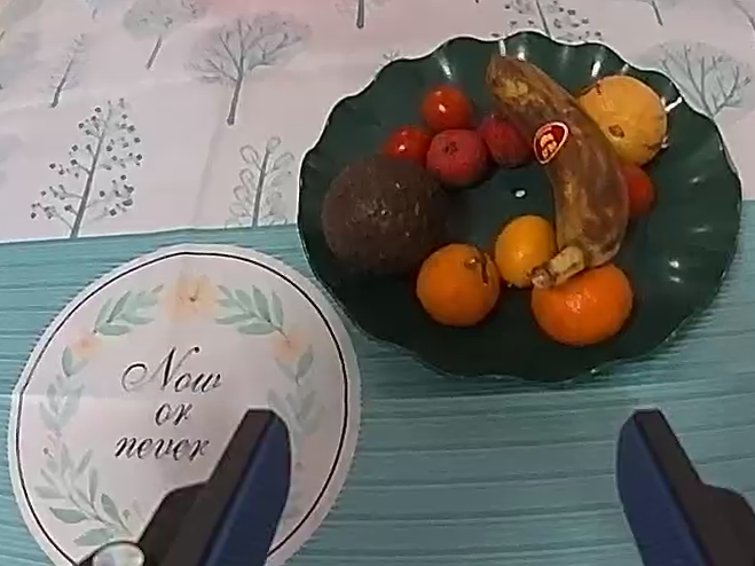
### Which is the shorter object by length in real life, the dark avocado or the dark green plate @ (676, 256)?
The dark avocado

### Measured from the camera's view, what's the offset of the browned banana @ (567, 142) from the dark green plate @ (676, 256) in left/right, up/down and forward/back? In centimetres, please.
Left 5.9 cm, up 5.6 cm and back 1.0 cm

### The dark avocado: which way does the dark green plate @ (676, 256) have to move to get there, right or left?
Left

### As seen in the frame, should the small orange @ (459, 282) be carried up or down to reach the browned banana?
Up

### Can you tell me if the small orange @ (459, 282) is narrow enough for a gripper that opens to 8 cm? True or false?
True

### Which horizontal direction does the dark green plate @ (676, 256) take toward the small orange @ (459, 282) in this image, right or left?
Left

